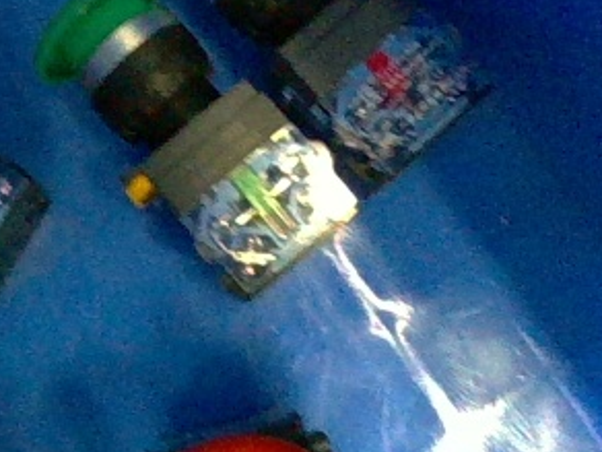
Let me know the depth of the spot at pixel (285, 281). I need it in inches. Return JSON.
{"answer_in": 8.1}

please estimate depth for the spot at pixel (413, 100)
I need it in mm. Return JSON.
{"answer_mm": 185}

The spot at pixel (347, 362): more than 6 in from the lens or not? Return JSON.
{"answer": true}

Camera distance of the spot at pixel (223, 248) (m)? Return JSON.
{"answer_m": 0.177}

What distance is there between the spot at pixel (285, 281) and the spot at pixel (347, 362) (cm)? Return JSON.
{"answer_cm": 2.5}

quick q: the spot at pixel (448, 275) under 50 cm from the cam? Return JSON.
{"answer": true}

